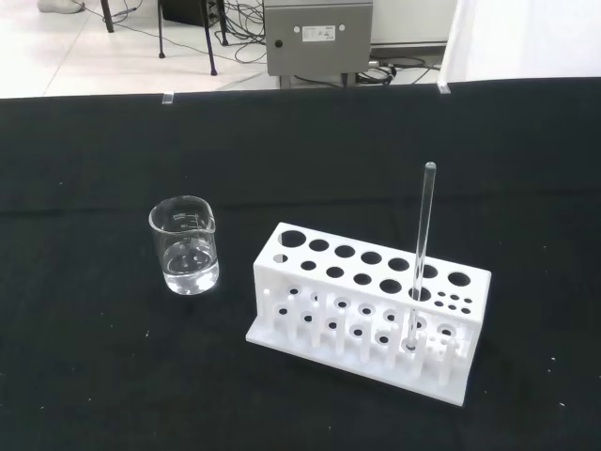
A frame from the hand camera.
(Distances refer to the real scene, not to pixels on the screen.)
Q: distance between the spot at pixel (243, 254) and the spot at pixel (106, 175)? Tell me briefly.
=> Straight line: 10.9 inches.
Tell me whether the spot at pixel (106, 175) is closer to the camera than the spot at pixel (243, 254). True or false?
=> False.
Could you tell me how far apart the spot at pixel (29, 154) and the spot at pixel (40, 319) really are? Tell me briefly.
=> Straight line: 14.1 inches.
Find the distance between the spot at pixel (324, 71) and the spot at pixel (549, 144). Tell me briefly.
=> About 70.2 inches.
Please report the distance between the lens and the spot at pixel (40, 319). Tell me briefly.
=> Its depth is about 25.4 inches.
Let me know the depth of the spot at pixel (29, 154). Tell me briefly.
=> The camera is 35.3 inches from the spot at pixel (29, 154).
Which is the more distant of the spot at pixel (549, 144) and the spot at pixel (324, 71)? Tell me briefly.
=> The spot at pixel (324, 71) is the more distant one.
